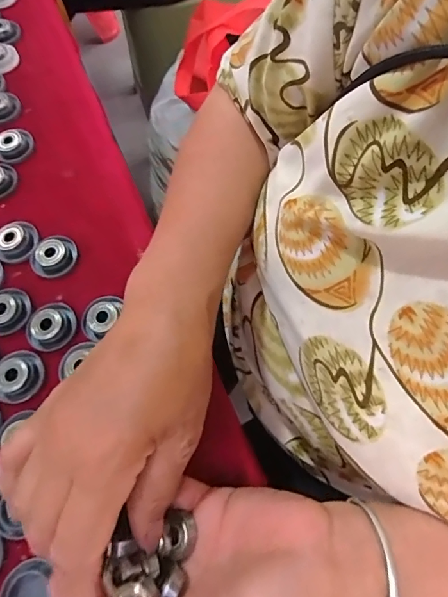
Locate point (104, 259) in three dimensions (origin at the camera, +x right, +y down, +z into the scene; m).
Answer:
(-0.091, -0.033, 0.346)

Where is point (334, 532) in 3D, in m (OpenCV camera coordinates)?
(0.056, 0.114, 0.230)

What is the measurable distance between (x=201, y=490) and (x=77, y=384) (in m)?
0.096

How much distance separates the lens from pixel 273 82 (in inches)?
9.63

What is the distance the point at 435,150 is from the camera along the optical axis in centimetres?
17.7

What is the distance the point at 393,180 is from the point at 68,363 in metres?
0.237

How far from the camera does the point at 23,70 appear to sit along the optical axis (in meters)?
0.417

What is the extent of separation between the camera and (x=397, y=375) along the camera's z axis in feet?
0.740

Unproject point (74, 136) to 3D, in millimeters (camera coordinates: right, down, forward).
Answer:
(-137, -151, 396)

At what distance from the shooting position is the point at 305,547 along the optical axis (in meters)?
0.223

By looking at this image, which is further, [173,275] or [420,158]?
[173,275]

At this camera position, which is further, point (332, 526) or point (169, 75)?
point (169, 75)

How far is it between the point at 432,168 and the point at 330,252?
7.3cm

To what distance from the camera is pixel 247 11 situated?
49.5 cm

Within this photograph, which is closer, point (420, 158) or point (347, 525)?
point (420, 158)

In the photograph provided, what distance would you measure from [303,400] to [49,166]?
0.928 feet

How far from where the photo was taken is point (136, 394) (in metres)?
0.213

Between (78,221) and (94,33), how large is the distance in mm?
1355

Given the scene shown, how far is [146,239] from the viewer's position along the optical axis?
1.185 feet

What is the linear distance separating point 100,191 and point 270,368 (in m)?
0.206

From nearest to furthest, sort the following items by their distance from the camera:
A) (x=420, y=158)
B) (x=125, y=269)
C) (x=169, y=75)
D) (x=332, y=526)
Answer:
(x=420, y=158) → (x=332, y=526) → (x=125, y=269) → (x=169, y=75)

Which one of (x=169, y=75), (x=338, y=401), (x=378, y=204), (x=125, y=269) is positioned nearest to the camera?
(x=378, y=204)

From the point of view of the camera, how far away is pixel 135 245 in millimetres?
357
